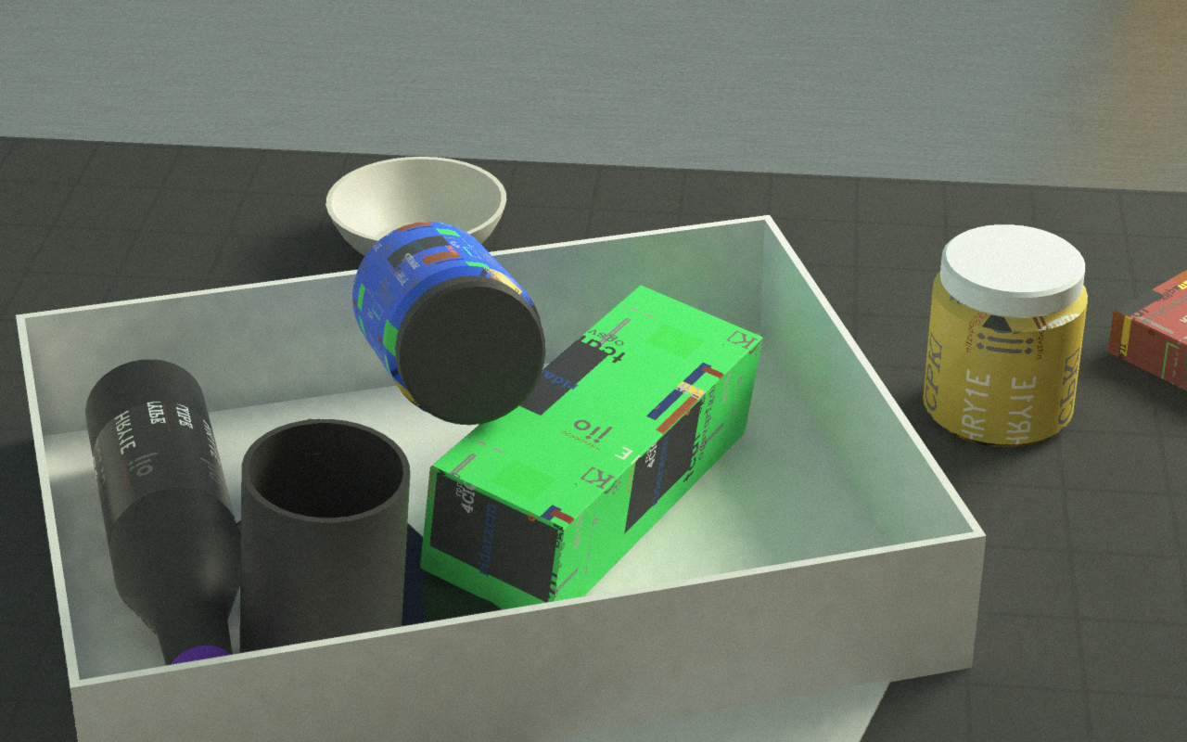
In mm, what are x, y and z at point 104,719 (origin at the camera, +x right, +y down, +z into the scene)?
(-201, 143, 1027)

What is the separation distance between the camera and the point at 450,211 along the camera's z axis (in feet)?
4.864

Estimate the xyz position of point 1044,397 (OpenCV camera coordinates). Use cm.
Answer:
(23.0, 1.3, 127.3)

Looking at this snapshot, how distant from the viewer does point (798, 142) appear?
10.854 ft

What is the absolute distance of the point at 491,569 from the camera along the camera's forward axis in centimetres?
115.5

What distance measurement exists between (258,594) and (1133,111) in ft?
8.249

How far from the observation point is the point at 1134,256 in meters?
1.458

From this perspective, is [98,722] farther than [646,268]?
No

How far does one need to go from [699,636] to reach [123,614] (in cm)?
27.8

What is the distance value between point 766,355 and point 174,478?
35.7cm

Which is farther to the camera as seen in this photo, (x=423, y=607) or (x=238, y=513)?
(x=238, y=513)

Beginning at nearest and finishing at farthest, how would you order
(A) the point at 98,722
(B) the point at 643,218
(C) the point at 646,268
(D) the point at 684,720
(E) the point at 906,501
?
(A) the point at 98,722 → (D) the point at 684,720 → (E) the point at 906,501 → (C) the point at 646,268 → (B) the point at 643,218

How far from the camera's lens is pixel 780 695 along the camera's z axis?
1.120 meters

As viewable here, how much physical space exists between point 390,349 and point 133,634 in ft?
0.585

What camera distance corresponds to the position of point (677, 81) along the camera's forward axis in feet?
11.357

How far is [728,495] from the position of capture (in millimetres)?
1251

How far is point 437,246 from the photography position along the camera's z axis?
3.934 ft
